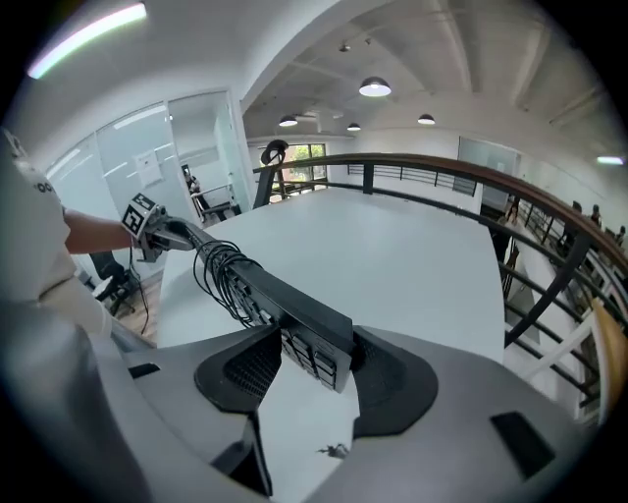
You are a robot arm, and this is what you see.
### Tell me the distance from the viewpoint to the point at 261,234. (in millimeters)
Around 492 millimeters.

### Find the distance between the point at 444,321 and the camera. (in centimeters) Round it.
Maybe 18 centimeters.

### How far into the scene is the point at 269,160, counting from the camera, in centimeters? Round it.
80 centimeters.

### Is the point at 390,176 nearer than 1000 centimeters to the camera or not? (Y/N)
Y

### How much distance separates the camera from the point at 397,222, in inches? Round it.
19 inches or so.

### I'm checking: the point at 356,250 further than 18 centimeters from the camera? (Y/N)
Y

